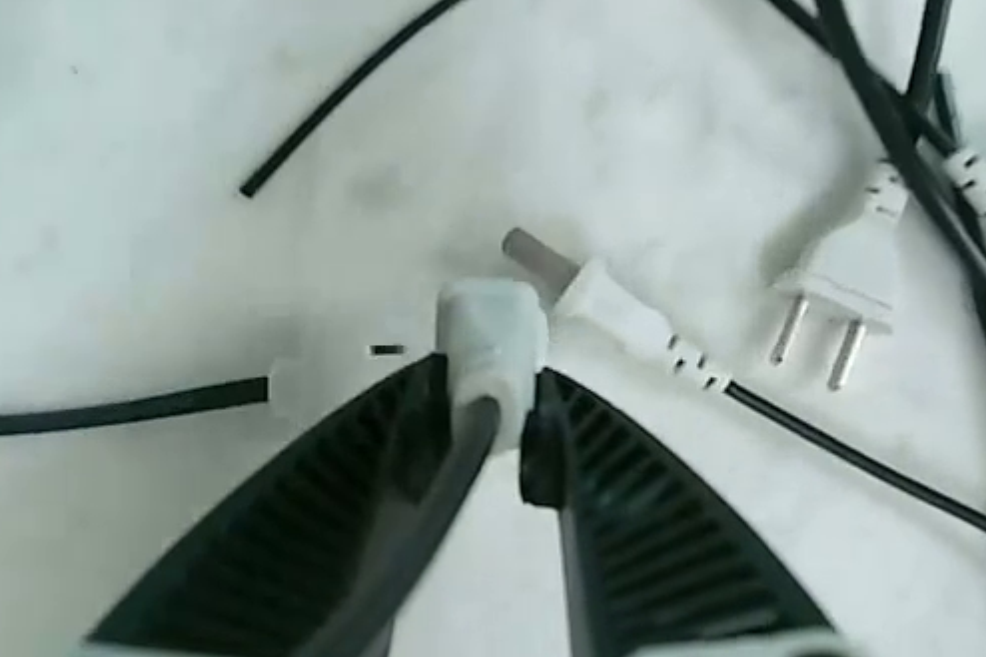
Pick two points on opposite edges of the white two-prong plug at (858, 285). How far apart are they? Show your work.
Real size ≈ 2.1 cm
Opposite edges: (811, 245), (893, 315)
Size in the image = sqrt((893 - 811)^2 + (315 - 245)^2) = 108 px
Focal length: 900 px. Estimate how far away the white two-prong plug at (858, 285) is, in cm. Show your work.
Distance from the camera = focal length * real size / size in the image = 900 * 2.1 / 108 = 17.5 cm
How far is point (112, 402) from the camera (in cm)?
19.3
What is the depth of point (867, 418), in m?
0.19
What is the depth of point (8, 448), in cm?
19.2
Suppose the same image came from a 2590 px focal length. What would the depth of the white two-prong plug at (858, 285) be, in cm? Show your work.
Distance from the camera = focal length * real size / size in the image = 2590 * 2.1 / 108 = 50.4 cm
